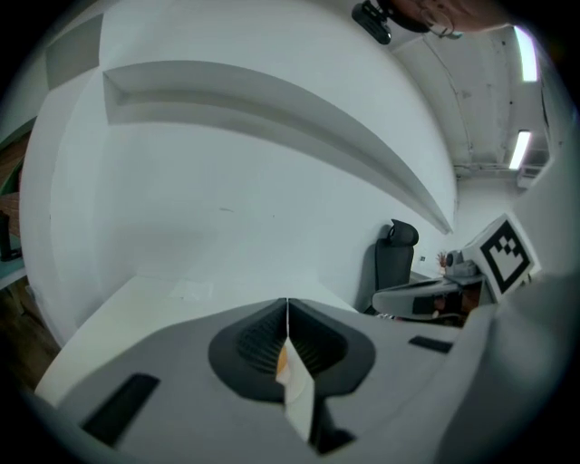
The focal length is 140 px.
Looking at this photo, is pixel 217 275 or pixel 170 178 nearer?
pixel 170 178

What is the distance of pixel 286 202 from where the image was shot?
0.53m

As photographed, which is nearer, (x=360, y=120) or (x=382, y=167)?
(x=360, y=120)

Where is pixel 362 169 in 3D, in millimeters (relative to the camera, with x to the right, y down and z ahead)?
(398, -347, 664)

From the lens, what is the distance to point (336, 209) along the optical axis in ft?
2.07

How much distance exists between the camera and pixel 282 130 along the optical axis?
18.35 inches

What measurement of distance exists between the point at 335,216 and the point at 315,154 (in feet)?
0.97

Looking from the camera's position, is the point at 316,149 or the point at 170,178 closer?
the point at 170,178

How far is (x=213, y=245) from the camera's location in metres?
0.44

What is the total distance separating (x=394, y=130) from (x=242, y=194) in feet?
2.81

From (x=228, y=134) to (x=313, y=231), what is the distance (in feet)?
1.66

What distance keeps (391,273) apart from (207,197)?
1.06 metres

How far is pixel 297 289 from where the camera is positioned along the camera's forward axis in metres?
0.55

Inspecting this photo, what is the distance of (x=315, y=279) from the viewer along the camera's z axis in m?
0.65

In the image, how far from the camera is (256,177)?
1.521 feet

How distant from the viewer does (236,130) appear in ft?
1.32

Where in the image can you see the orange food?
(283, 362)

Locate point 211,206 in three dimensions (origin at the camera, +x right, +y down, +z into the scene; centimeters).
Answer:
(-26.2, -8.7, 42.0)
